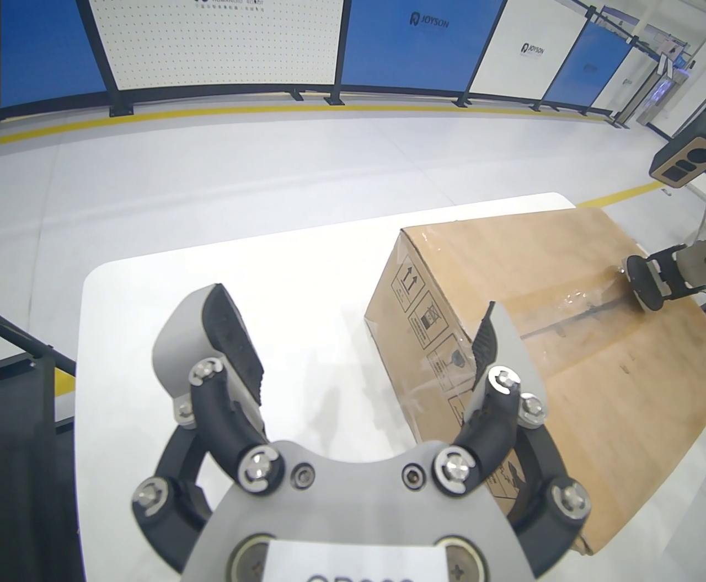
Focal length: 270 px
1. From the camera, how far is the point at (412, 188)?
168.6 cm.
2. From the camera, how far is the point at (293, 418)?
27.5 cm.
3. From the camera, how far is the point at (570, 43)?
267.3 cm.
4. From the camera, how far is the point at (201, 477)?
23.2 cm.
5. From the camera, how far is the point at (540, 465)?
6.8 cm.
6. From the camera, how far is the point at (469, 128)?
243.9 cm.
